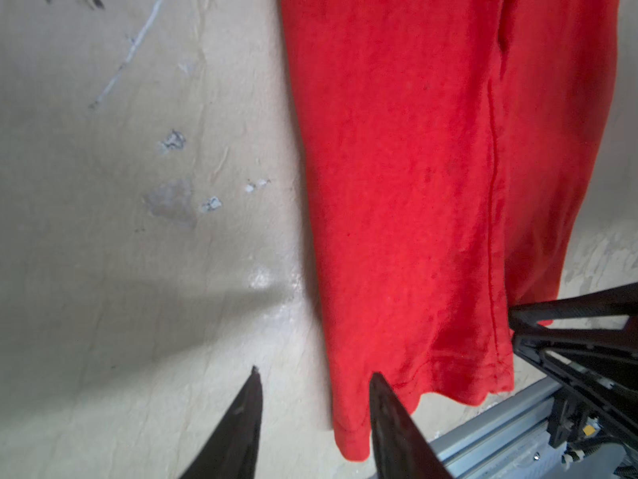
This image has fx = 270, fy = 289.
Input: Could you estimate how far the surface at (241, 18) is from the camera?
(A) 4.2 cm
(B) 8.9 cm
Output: B
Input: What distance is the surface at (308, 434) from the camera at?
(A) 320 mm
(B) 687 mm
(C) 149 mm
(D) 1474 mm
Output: C
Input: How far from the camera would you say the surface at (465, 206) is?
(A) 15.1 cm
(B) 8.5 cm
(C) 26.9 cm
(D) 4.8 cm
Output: A
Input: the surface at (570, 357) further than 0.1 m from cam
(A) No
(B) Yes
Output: B
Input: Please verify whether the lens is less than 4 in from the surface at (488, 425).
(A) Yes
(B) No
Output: B
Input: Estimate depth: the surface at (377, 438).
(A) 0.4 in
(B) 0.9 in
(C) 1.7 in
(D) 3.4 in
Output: D
